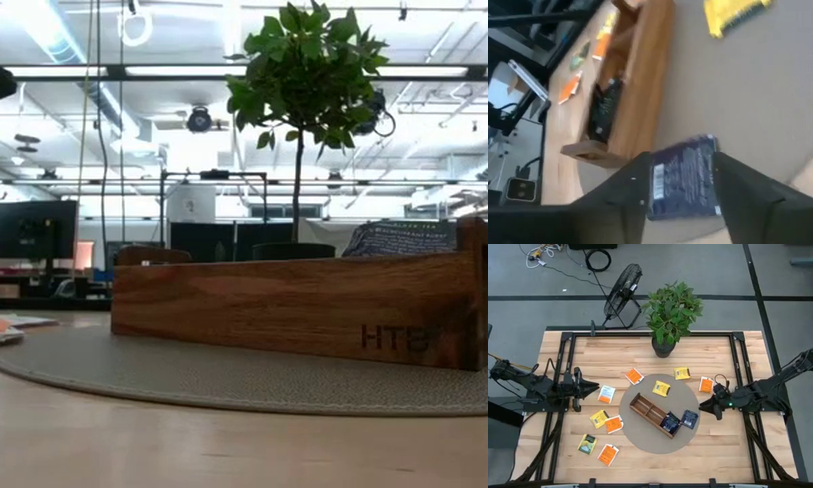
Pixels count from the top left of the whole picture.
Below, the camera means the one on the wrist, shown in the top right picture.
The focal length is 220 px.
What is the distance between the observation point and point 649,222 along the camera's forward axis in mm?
195

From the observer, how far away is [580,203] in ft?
0.189

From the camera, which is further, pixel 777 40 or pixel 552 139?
pixel 552 139

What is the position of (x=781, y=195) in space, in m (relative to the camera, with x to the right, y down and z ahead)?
(0.038, 0.021, 0.062)

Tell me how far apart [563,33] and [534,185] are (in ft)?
1.726

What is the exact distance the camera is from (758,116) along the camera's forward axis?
0.161m

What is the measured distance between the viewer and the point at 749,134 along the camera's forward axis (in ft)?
0.527

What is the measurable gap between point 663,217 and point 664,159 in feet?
0.161

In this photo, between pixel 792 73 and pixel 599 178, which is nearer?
pixel 792 73

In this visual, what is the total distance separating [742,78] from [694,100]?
5.0cm

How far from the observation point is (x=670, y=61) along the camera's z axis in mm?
272

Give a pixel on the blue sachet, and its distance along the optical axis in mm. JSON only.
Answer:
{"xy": [681, 178], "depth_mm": 180}

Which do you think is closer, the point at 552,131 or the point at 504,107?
the point at 552,131

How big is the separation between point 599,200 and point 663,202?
0.136 metres

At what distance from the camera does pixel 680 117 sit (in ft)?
0.723

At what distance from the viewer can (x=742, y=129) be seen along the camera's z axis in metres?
0.166

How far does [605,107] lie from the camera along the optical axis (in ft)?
0.743

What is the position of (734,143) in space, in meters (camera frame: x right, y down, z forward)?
(0.065, 0.017, 0.167)
